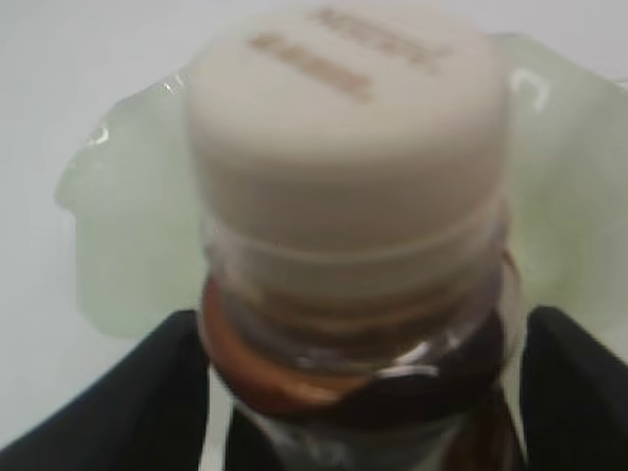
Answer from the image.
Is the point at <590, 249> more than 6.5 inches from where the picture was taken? Yes.
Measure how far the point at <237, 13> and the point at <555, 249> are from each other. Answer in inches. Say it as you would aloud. Thirteen inches.
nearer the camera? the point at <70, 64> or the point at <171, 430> The point at <171, 430>.
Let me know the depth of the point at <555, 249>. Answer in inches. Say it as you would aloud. Eleven inches.
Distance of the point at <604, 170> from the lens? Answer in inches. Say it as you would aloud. Ten inches.
